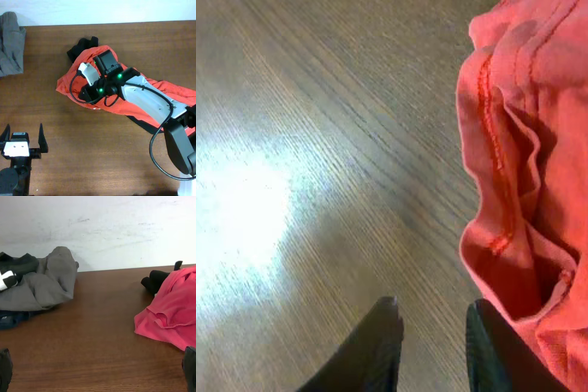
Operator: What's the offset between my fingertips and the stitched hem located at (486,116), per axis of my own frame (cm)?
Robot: Estimate: 2.1 cm to the right, 2.9 cm up and 7.4 cm forward.
